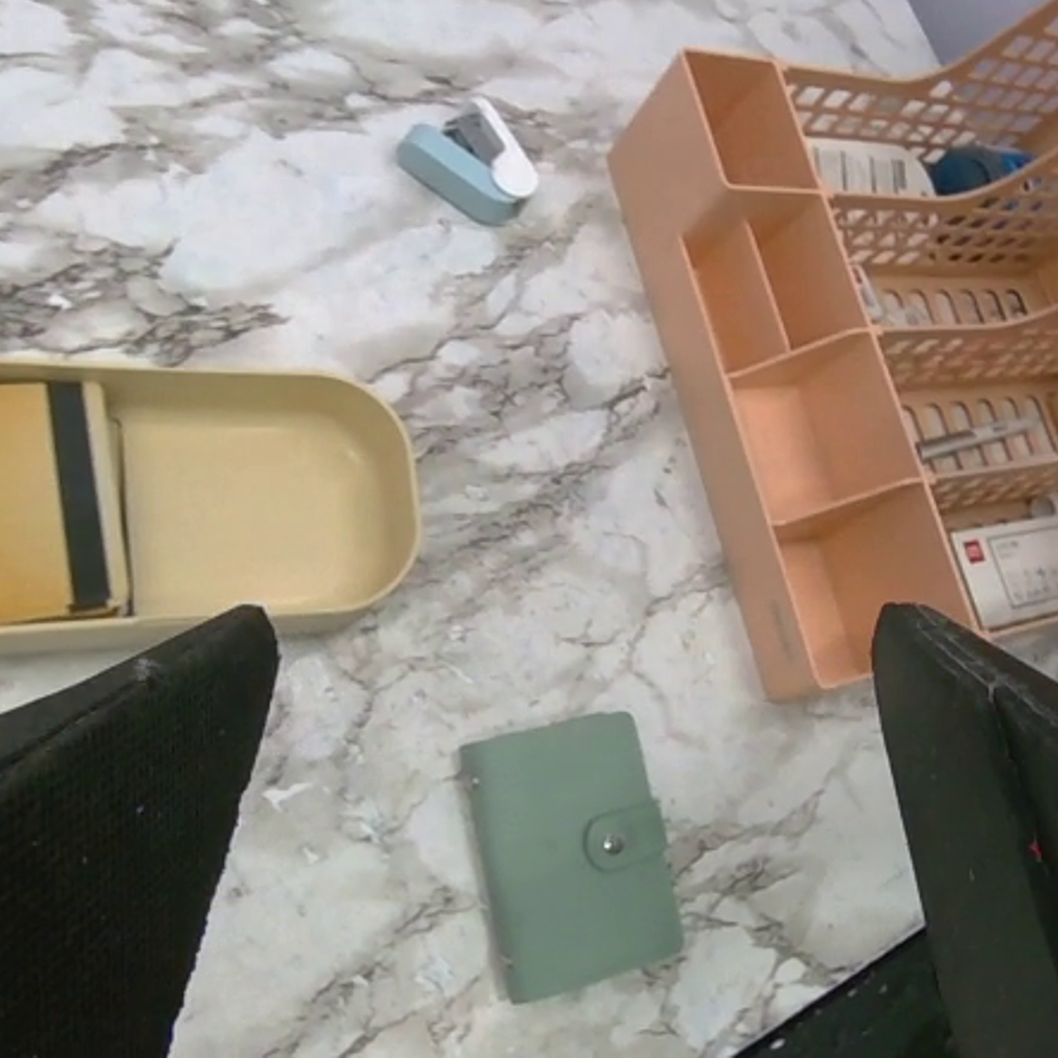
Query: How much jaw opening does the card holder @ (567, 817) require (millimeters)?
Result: 80 mm
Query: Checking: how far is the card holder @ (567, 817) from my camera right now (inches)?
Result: 17.2 in
